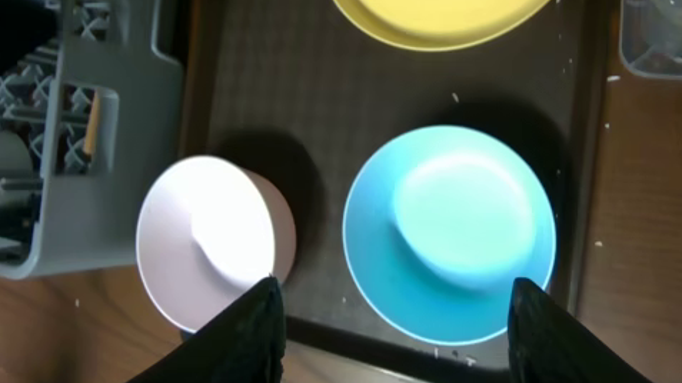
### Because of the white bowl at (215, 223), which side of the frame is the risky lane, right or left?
left

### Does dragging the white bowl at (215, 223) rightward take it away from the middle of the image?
no

